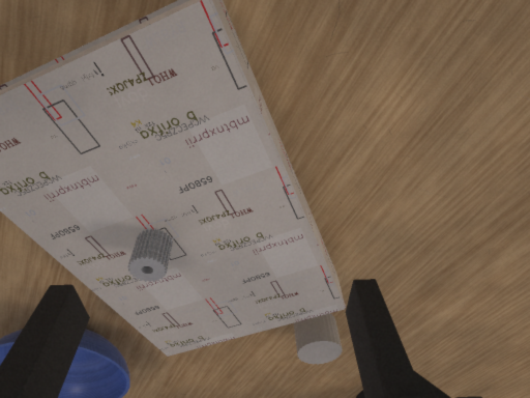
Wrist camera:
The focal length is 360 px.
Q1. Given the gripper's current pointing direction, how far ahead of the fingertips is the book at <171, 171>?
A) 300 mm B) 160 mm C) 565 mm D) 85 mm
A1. D) 85 mm

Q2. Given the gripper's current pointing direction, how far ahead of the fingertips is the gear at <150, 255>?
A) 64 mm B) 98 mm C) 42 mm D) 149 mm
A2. A) 64 mm

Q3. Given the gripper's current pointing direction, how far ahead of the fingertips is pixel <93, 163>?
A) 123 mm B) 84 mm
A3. B) 84 mm

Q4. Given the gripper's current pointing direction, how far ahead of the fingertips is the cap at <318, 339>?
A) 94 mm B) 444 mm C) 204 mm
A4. A) 94 mm

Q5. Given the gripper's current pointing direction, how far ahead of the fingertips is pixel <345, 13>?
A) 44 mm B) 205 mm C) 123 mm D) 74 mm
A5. C) 123 mm

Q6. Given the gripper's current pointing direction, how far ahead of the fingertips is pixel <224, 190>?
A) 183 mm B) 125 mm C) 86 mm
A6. C) 86 mm

